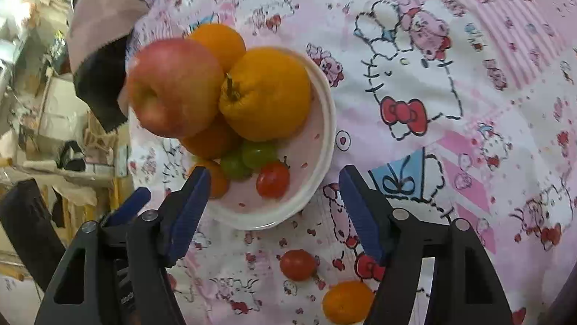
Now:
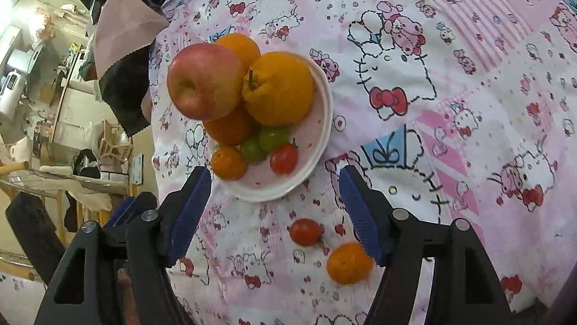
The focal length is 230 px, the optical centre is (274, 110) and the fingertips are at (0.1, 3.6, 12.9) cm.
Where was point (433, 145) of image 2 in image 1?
[456, 175]
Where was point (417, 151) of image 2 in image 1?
[436, 181]
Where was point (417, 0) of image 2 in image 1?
out of view
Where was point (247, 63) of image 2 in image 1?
[228, 62]
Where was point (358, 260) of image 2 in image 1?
[358, 297]
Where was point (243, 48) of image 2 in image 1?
[223, 43]
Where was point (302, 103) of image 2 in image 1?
[296, 114]
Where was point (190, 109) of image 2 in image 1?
[154, 124]
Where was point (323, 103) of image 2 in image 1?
[322, 115]
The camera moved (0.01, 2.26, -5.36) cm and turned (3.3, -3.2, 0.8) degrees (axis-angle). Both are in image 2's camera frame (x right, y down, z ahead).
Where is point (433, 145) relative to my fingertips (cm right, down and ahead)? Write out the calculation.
In image 1: (456, 175)
Lens distortion: too large to triangulate
Depth by eye: about 17.1 cm
Right of the camera: about 14.5 cm
Down from the camera: about 3.2 cm
From the fingertips = (right, down, depth) - fingertips = (14.5, 3.2, 17.1) - (0.1, 3.6, 12.9) = (14.4, -0.4, 4.2) cm
Between the fingers? no
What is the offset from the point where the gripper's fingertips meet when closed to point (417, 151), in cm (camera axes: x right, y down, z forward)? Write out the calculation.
In image 1: (436, 181)
Lens distortion: too large to triangulate
Depth by eye: about 18.1 cm
Right of the camera: about 13.2 cm
Down from the camera: about 3.8 cm
From the fingertips = (right, down, depth) - fingertips = (13.2, 3.8, 18.1) - (0.1, 3.6, 12.9) = (13.1, 0.2, 5.2) cm
Between the fingers? no
